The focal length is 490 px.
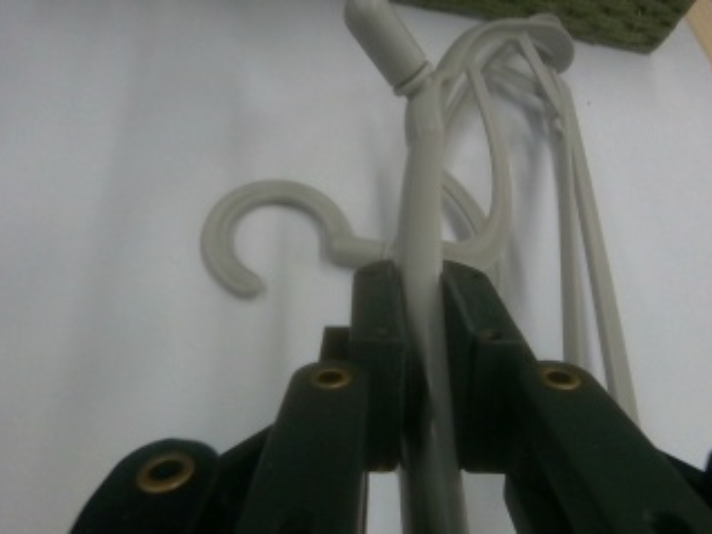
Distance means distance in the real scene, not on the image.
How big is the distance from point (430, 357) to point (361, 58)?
9.92 inches

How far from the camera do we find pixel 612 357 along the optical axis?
0.715 feet

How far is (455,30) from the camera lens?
33.0 cm

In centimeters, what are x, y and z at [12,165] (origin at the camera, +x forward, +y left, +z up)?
(21.2, 14.8, 4.4)

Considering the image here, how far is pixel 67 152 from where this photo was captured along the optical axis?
8.69 inches

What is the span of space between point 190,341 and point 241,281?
3.1 cm

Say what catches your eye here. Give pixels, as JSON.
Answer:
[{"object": "grey hanger", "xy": [423, 301]}]

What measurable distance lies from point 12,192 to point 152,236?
0.198ft

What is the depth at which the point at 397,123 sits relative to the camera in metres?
0.27

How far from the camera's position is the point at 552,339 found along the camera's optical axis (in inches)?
8.80

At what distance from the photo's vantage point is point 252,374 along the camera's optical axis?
0.616ft

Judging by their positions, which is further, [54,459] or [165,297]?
[165,297]

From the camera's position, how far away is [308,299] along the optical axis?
208 mm

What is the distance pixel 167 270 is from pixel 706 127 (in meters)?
0.37

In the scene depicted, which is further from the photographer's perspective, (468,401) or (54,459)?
(54,459)

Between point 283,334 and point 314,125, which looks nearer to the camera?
point 283,334

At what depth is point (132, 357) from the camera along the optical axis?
18.2cm

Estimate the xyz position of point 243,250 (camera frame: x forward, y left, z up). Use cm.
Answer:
(21.4, 4.9, 0.7)
